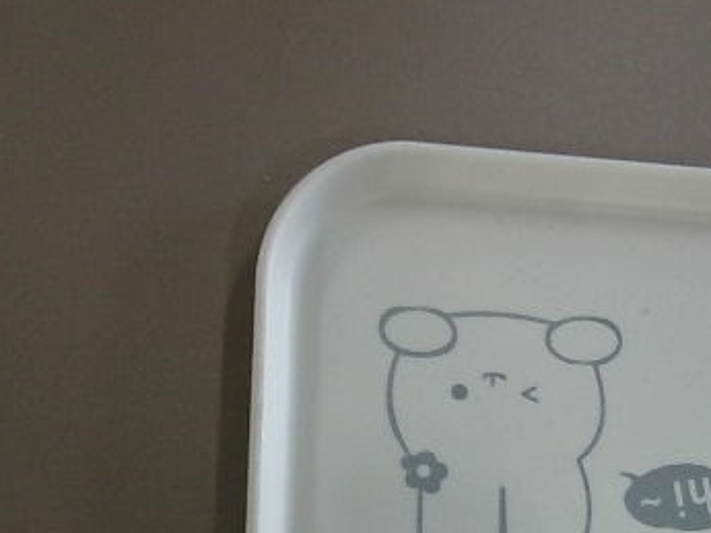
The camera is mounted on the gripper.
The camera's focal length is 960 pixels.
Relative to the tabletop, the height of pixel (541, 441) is 0 centimeters.
